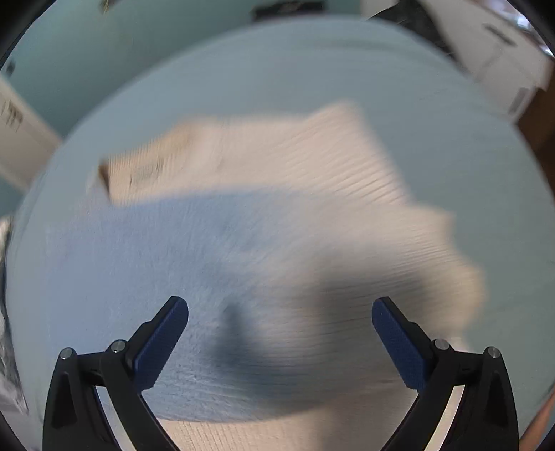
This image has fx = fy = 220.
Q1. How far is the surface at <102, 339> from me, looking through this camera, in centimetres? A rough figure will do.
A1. 7

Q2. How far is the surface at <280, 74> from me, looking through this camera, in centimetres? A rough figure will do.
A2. 13

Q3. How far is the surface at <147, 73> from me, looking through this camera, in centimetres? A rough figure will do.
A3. 19

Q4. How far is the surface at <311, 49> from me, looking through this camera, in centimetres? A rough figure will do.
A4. 14

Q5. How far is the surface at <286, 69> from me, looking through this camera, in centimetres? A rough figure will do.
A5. 13

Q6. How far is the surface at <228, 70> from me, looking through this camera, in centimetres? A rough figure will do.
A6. 14

